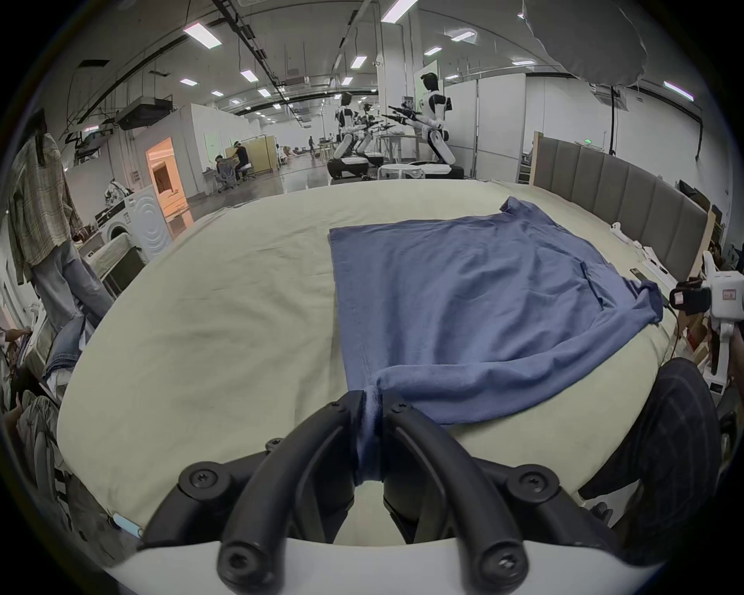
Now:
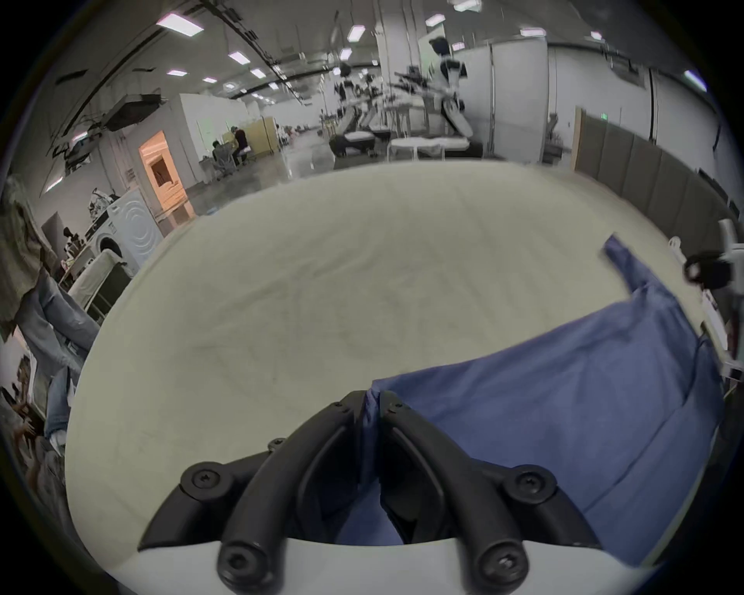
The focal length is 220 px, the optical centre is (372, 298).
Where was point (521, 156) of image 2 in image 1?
[499, 180]
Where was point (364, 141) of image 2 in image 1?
[358, 166]
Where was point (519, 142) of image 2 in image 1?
[498, 168]
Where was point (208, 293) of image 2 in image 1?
[261, 235]
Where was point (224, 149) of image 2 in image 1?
[228, 163]
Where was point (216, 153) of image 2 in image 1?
[220, 166]
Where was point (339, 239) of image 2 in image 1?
[346, 213]
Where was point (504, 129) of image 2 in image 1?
[485, 156]
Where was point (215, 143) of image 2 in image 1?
[218, 157]
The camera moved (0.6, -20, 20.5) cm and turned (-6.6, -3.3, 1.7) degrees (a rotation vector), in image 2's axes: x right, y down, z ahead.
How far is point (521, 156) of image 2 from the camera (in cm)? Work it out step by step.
Match in image 1: (499, 180)
Lens distortion: too large to triangulate
Depth ≈ 201.7 cm
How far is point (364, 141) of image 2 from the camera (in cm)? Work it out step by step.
Match in image 1: (358, 166)
Lens distortion: too large to triangulate
Depth ≈ 286.5 cm
